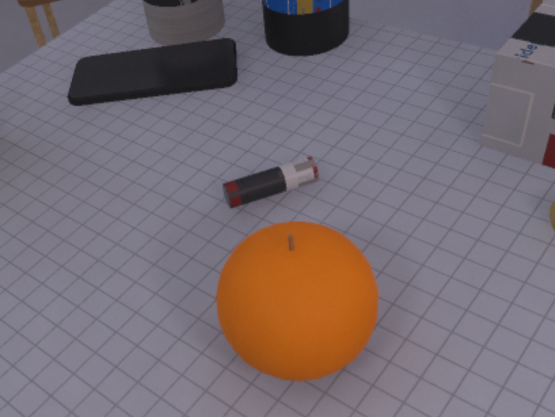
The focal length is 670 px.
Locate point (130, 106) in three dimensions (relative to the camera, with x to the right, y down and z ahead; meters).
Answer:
(-0.127, -0.088, 0.572)

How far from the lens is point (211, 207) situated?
0.471 metres

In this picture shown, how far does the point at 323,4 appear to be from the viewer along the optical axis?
575 mm

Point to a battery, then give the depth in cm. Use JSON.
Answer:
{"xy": [270, 182], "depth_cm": 46.2}

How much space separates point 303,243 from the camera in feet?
1.089

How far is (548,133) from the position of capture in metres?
0.459

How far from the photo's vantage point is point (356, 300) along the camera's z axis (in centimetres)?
32.5

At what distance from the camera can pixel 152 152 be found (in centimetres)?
52.2

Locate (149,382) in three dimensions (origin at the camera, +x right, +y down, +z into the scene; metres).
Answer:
(-0.072, 0.098, 0.369)

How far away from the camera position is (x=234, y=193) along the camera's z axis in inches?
17.98

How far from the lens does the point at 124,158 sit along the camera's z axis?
1.707 feet
